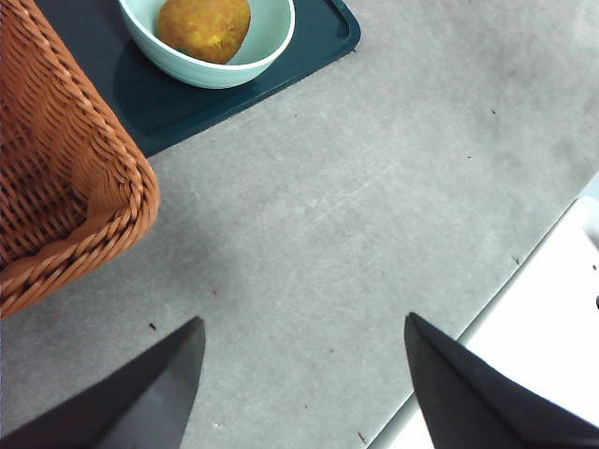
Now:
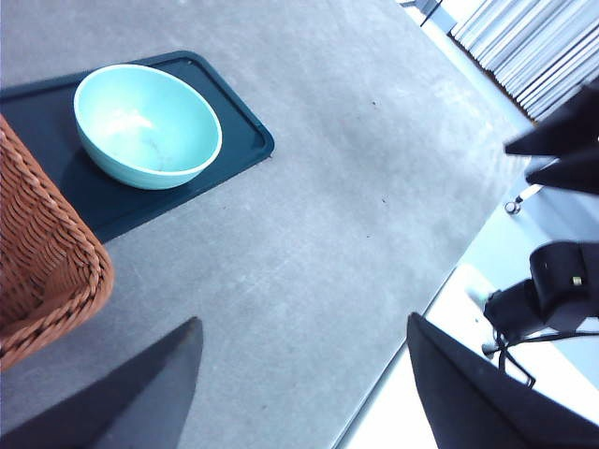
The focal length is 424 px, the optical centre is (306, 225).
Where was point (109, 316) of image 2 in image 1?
[161, 239]
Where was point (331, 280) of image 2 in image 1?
[419, 209]
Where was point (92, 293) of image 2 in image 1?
[133, 216]
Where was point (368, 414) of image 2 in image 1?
hidden
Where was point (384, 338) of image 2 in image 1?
[477, 281]
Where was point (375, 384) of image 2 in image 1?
[462, 334]
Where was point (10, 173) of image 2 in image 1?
[39, 64]
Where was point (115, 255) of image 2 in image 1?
[169, 168]
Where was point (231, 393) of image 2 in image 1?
[296, 333]
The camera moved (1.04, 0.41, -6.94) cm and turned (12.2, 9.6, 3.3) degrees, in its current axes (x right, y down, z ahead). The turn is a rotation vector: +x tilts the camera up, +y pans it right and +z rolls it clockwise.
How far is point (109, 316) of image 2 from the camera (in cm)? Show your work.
In image 1: (161, 239)
Lens distortion: small
Without the rotation = (161, 239) rotated by (-12.2, -9.6, -3.3) degrees = (73, 348)
Parallax in x = 73 - 109 = -36 px
Pixels from centre = 73 - 306 = -233 px
Depth = (focal length * move right - pixels from centre * move ahead) / parallax = (424 * 1.04 - (-233) * (-6.94)) / (-36) = (440.96 - 1617.02) / (-36) = -1176.06 / (-36) = 32.7 cm
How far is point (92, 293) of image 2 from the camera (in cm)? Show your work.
In image 1: (133, 216)
Lens distortion: small
Without the rotation = (133, 216) rotated by (-12.2, -9.6, -3.3) degrees = (40, 324)
Parallax in x = 40 - 92 = -52 px
Pixels from centre = 40 - 306 = -266 px
Depth = (focal length * move right - pixels from centre * move ahead) / parallax = (424 * 1.04 - (-266) * (-6.94)) / (-52) = (440.96 - 1846.04) / (-52) = -1405.08 / (-52) = 27.0 cm
